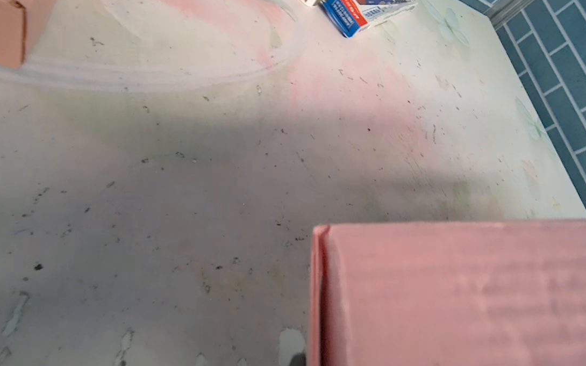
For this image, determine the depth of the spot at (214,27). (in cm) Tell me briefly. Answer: The spot at (214,27) lies at roughly 29.2 centimetres from the camera.
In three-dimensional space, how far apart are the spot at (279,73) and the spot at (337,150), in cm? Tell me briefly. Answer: The estimated distance from the spot at (337,150) to the spot at (279,73) is 8.0 centimetres.
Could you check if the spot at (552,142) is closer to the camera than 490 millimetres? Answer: no
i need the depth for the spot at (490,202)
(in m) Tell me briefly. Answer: The spot at (490,202) appears at a camera distance of 0.423 metres.
